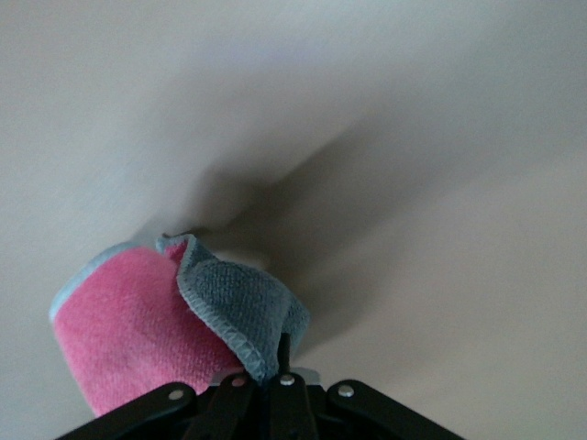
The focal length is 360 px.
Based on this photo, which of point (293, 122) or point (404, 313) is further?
point (404, 313)

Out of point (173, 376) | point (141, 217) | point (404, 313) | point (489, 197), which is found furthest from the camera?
point (404, 313)

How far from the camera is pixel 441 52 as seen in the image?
0.174 meters

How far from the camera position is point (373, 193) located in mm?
209

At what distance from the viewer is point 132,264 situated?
0.184m

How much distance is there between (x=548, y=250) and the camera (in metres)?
0.219

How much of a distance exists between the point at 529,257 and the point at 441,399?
0.140 meters

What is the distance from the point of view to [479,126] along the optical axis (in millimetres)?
189

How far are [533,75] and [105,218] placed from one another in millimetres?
257

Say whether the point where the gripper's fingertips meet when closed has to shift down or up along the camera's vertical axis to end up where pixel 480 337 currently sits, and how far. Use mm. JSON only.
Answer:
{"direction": "down", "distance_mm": 24}

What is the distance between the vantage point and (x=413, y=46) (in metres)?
0.174

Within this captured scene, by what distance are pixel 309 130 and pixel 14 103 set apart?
0.546 feet

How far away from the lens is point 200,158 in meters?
0.206

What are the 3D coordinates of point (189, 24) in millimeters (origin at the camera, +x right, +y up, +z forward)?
(-53, 98, 175)

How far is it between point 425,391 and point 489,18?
0.260 metres

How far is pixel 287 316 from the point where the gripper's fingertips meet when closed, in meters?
0.019

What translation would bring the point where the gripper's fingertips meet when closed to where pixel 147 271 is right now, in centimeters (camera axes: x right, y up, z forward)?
(-6.5, 3.4, 1.7)

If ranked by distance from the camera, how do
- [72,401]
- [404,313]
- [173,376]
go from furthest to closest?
[72,401] > [404,313] > [173,376]

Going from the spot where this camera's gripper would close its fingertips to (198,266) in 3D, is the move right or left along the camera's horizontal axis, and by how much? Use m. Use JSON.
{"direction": "left", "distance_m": 0.034}

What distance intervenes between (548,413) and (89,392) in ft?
1.094

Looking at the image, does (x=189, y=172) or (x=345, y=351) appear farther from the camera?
(x=345, y=351)

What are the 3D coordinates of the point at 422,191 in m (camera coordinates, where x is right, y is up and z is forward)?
(0.074, 0.018, 0.207)

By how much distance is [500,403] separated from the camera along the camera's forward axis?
28.3 centimetres

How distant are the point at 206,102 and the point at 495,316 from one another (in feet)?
0.768

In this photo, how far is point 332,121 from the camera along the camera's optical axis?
0.192m

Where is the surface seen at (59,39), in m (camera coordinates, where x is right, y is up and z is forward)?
(-0.122, 0.094, 0.182)

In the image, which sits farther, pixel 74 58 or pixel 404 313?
pixel 404 313
